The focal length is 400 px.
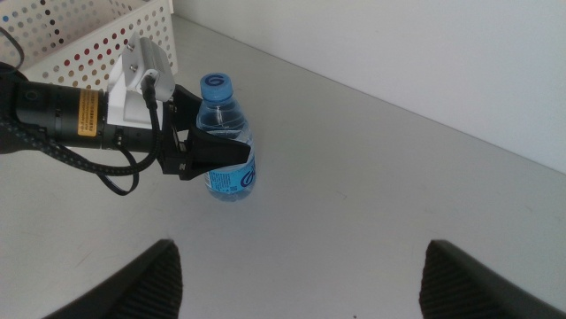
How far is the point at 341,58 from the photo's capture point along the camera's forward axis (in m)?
0.67

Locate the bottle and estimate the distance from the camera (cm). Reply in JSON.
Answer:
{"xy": [232, 180], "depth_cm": 48.7}

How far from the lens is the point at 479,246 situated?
48.5 cm

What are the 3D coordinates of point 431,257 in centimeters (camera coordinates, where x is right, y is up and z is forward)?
(4.1, -2.7, 11.1)

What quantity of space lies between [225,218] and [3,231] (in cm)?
27.1

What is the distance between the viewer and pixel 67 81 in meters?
0.51

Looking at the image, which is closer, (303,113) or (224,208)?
(224,208)

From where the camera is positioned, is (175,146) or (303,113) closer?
(175,146)

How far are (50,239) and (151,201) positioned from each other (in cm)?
12.3

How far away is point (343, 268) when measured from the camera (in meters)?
0.46

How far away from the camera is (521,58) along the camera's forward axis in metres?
0.51

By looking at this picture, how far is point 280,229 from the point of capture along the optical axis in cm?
49.9

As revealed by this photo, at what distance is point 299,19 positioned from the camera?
2.171ft

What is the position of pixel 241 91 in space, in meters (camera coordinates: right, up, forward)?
(-0.071, 0.116, 0.691)

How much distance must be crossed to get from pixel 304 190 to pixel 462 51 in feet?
0.94

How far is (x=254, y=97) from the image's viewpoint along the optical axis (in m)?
0.68

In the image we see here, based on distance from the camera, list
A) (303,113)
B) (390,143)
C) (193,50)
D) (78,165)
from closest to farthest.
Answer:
(78,165) < (390,143) < (303,113) < (193,50)

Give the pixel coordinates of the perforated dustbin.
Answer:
[98, 27]

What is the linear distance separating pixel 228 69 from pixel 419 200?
41.0 cm
